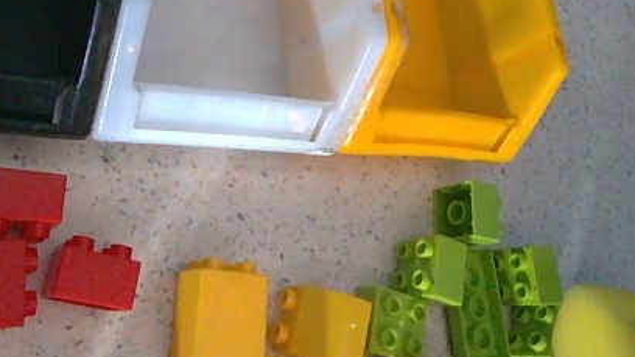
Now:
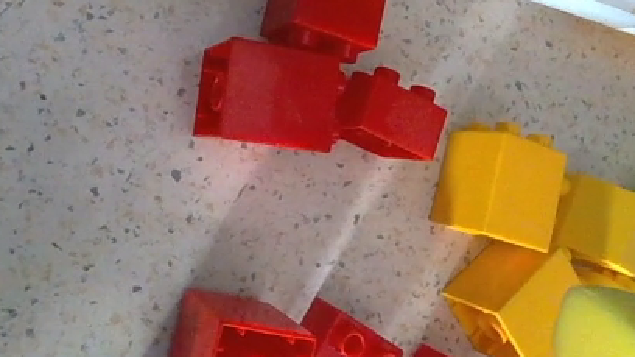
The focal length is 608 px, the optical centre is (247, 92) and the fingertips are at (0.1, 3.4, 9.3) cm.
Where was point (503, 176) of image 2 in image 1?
[205, 310]
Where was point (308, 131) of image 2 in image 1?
out of view
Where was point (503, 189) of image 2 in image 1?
[207, 321]
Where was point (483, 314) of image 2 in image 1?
out of view
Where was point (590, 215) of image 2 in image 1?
[313, 323]
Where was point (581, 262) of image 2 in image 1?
out of view
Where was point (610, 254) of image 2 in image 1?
[332, 356]
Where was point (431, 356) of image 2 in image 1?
out of view
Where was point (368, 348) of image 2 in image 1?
out of view
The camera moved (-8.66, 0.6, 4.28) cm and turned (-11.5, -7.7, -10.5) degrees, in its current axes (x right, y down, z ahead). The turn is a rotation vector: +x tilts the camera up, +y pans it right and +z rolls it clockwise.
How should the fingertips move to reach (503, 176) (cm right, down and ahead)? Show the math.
Match in image 1: (205, 310)
Lens distortion: small
With the camera's turn undone = (205, 310) rotated by (11.5, 7.7, 10.5) degrees = (260, 177)
Disparity in x = 260 - 503 = -243 px
Pixels from centre = 260 - 247 = 13 px
Depth = (focal length × move right - pixels from centre × move ahead) / disparity = (608 × (-8.66) - 13 × 4.28) / (-243) = (-5265.28 - 55.64) / (-243) = -5320.92 / (-243) = 21.9 cm
Right of the camera = (x - centre x) × depth / focal length = (503 - 247) × 21.9 / 608 = 9.2 cm
Down from the camera = (y - centre y) × depth / focal length = (176 - 92) × 21.9 / 608 = 3.0 cm
Offset = (right, down, depth) - fingertips = (9.2, 3.0, 21.9) - (0.1, 3.4, 9.3) = (9.1, -0.4, 12.6) cm
If I closed now, would that point be between the fingertips? no
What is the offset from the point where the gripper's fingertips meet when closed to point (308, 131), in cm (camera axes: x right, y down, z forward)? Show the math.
Match in image 1: out of view, so can't triangulate
Estimated depth ≈ 19.3 cm
Right of the camera = (x - centre x) × depth / focal length = (308 - 247) × 19.3 / 608 = 1.9 cm
Down from the camera = (y - centre y) × depth / focal length = (131 - 92) × 19.3 / 608 = 1.2 cm
Offset = (right, down, depth) - fingertips = (1.9, 1.2, 19.3) - (0.1, 3.4, 9.3) = (1.8, -2.2, 10.0) cm
If I closed now, would that point be between the fingertips? no
